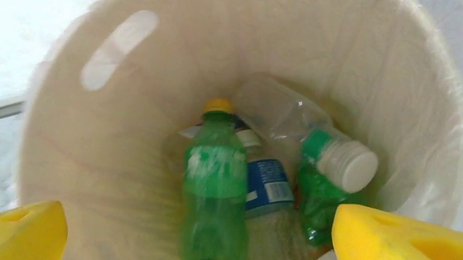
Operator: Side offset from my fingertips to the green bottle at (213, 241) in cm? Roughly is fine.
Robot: right 1
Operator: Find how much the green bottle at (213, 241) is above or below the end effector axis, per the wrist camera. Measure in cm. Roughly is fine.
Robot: down 16
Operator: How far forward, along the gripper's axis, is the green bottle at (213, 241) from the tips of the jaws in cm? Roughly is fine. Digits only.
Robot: 14
